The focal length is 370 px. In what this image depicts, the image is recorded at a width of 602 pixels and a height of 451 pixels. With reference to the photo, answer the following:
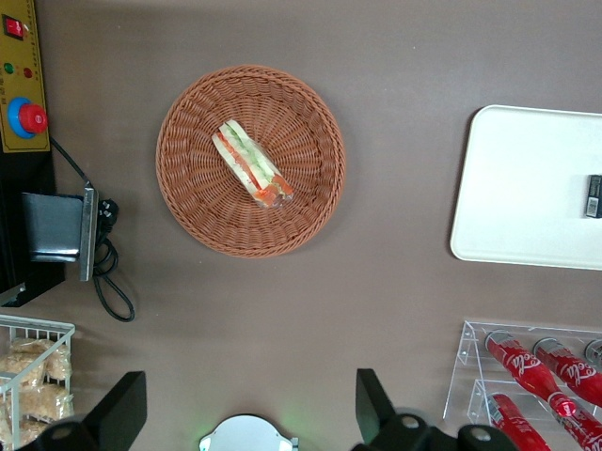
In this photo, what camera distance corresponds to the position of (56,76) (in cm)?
58.2

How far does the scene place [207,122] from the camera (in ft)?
1.920

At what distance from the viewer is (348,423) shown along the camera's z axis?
0.743 meters

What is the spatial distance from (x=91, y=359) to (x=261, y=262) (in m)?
0.392

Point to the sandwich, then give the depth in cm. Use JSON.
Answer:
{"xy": [251, 165], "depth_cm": 51.3}

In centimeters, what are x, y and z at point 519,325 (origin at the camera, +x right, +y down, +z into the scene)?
(41.2, 18.2, 69.1)

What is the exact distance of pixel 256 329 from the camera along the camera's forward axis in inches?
27.24

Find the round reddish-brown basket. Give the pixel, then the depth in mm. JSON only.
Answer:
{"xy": [188, 188], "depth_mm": 601}

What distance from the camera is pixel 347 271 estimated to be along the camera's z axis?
2.176 feet

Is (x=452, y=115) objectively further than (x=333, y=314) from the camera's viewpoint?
No

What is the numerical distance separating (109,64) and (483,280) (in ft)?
2.422

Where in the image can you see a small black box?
(593, 195)

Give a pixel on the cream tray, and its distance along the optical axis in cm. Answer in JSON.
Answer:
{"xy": [527, 188], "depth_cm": 62.5}

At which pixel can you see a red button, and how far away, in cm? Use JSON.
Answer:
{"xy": [29, 118], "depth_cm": 52.4}

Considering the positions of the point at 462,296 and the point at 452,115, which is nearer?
the point at 452,115

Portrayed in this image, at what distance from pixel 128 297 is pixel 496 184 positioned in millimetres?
689

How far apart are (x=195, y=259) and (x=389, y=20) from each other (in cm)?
51.2

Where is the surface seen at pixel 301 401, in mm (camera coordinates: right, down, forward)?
(-4, 345, 730)

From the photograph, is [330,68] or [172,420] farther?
[172,420]

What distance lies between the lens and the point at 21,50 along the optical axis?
20.45 inches

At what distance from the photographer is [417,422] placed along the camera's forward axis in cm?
10.5

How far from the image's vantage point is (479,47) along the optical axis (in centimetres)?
57.3
